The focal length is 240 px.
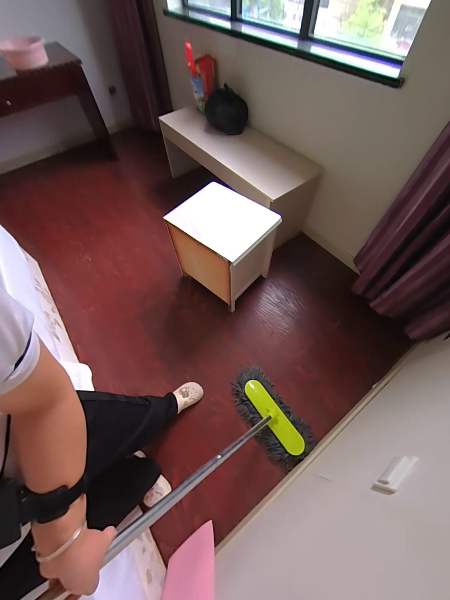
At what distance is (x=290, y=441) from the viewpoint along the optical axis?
105.8 cm

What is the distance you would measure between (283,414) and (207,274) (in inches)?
30.48

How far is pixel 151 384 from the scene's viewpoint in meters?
1.25

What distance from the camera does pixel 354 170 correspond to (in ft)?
4.10

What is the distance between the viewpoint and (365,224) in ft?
4.82

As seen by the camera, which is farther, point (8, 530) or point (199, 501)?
point (199, 501)

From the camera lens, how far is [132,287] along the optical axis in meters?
1.59

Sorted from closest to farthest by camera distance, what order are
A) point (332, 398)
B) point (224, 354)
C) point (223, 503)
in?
point (223, 503)
point (332, 398)
point (224, 354)

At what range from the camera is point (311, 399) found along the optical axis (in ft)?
3.82

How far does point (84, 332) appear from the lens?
1.41 metres

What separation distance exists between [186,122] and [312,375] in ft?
6.63

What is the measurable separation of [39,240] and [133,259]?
70.5 cm

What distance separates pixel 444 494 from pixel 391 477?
0.34m

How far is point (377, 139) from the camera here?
3.484 ft

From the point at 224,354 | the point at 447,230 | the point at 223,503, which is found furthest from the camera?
the point at 224,354

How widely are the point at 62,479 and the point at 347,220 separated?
171.0 cm

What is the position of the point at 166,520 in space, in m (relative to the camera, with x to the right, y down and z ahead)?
(-0.234, 0.888, 0.966)

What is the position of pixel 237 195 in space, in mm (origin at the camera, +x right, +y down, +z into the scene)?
(68, -564, 1298)

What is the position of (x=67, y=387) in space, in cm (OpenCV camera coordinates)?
(-21.4, 12.0, 32.6)

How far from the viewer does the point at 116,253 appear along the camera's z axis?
1.71 meters

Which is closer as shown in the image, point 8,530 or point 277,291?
point 8,530

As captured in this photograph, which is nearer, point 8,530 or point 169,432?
point 8,530

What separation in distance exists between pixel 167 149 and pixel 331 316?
193.0cm
